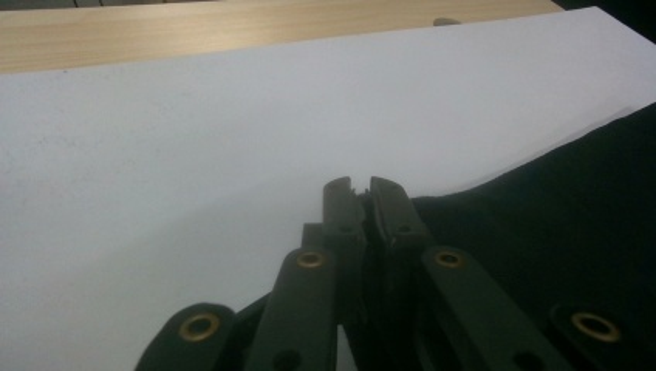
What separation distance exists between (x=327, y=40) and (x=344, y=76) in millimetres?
43

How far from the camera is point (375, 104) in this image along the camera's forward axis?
0.740 ft

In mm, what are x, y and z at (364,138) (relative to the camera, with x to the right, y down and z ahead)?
(23, -28, 204)

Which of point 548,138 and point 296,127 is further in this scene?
point 548,138

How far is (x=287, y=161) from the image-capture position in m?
0.180

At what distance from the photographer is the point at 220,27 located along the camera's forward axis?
0.899ft

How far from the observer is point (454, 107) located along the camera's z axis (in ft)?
0.799

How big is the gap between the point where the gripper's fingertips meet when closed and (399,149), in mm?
102

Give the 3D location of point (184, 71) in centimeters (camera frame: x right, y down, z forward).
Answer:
(-8.7, -6.9, 20.4)

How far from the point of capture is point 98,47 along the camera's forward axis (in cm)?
22.8

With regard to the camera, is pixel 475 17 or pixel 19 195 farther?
pixel 475 17

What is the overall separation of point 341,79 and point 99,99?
145mm

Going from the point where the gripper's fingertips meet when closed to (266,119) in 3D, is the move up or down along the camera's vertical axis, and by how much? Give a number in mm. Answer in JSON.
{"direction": "up", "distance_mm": 44}

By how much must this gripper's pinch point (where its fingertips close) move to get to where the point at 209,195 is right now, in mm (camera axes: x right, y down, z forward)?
(-66, -1, 45)

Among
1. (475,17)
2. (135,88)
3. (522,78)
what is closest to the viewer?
(135,88)

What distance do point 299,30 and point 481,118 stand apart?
0.172 m

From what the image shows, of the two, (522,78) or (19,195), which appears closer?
(19,195)

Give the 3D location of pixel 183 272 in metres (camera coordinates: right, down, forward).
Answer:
(-0.058, 0.036, 0.134)

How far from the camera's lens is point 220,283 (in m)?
0.135

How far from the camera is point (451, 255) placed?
0.239ft

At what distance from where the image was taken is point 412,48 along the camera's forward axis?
0.923 feet

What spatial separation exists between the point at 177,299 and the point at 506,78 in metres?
0.297

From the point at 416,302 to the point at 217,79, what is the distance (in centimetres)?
18.2

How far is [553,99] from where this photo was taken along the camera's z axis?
0.282 meters

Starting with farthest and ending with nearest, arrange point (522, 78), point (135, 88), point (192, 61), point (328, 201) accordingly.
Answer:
point (522, 78)
point (192, 61)
point (135, 88)
point (328, 201)

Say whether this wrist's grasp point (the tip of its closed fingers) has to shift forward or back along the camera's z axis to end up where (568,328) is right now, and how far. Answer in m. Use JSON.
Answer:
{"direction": "back", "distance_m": 0.057}

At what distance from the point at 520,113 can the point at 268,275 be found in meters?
0.230
